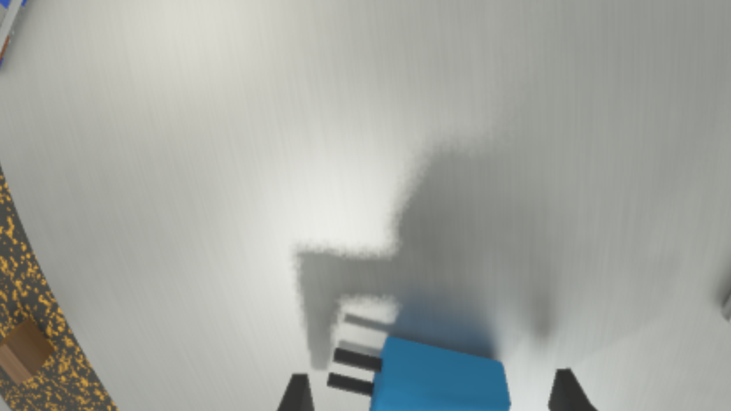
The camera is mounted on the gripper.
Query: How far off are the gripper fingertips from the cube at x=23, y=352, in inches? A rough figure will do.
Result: 8
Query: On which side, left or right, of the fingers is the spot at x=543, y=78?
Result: right
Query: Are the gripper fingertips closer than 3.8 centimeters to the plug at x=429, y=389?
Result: yes
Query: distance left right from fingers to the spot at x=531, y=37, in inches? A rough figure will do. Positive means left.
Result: -1
